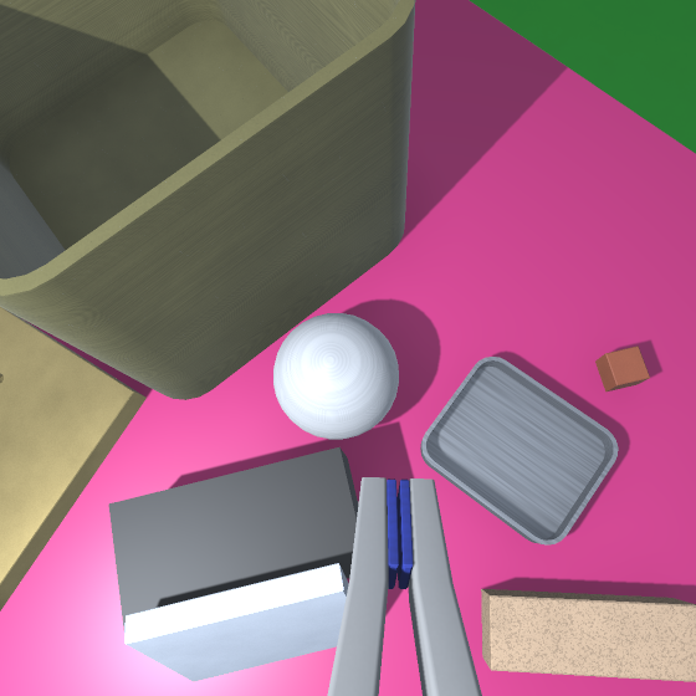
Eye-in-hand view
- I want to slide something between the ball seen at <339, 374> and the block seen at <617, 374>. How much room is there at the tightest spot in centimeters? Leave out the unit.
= 12.2
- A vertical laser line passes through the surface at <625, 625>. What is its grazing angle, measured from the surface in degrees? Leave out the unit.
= 90
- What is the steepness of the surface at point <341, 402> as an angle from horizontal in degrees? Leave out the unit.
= 37
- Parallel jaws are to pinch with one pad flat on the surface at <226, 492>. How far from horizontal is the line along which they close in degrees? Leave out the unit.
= 90
